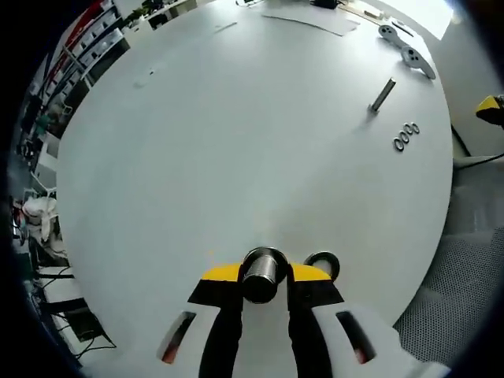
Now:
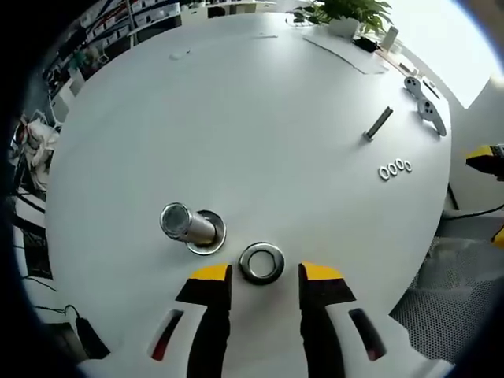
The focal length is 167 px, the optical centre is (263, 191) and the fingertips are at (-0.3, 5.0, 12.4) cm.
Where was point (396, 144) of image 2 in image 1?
[398, 106]
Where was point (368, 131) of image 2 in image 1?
[372, 104]
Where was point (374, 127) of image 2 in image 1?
[379, 99]
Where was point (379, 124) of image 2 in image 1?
[384, 95]
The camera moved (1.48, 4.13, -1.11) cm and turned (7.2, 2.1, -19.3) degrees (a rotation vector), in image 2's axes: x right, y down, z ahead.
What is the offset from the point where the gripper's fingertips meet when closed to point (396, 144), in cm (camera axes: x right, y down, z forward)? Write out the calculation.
In image 1: (398, 106)
Lens distortion: large, but it has little effect on this depth
With the camera's turn undone = (398, 106) rotated by (-7.2, -2.1, 19.3) degrees = (399, 177)
Disparity in y = 177 - 144 = 33 px
Pixels from centre = 177 - 191 = -14 px
Depth = (focal length × move down - pixels from centre × move ahead) / disparity = (167 × 4.13 - (-14) × (-1.11)) / 33 = (689.71 - 15.54) / 33 = 674.17 / 33 = 20.4 cm
Right of the camera ≈ 22.3 cm
Down from the camera ≈ -7.9 cm
From the fingertips = (right, down, depth) - fingertips = (22.3, -7.9, 20.4) - (-0.3, 5.0, 12.4) = (22.6, -12.9, 8.0) cm
Between the fingers? no
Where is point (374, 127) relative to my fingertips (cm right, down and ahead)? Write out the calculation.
In image 1: (379, 99)
Lens distortion: large, but it has little effect on this depth
With the camera's turn undone = (379, 99) rotated by (-7.2, -2.1, 19.3) degrees = (384, 165)
Disparity in y = 165 - 127 = 38 px
Pixels from centre = 165 - 191 = -26 px
Depth = (focal length × move down - pixels from centre × move ahead) / disparity = (167 × 4.13 - (-26) × (-1.11)) / 38 = (689.71 - 28.86) / 38 = 660.85 / 38 = 17.4 cm
Right of the camera ≈ 14.8 cm
Down from the camera ≈ -8.5 cm
From the fingertips = (right, down, depth) - fingertips = (14.8, -8.5, 17.4) - (-0.3, 5.0, 12.4) = (15.1, -13.5, 5.0) cm
Between the fingers? no
